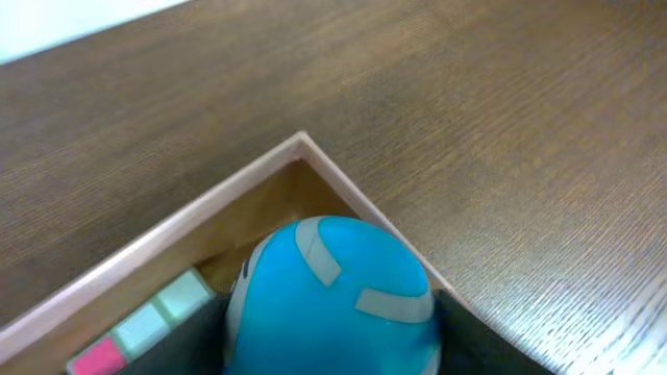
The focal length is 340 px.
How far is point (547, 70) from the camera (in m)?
0.313
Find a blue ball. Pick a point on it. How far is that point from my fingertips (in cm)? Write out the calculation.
Where the fingertips would meet: pixel (330, 307), depth ~ 9.5 cm
Blue ball: pixel (329, 310), depth ~ 7.5 cm
Ahead = object depth - fingertip depth = 7.5 - 9.5 = -2.0 cm
Right of the fingertips ~ 0.0 cm
Down from the fingertips ~ -0.6 cm
Distance = sqrt(ahead**2 + right**2 + down**2) = sqrt((-2.0)**2 + 0.0**2 + (-0.6)**2) = 2.1 cm
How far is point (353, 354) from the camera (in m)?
0.071
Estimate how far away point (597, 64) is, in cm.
32.6
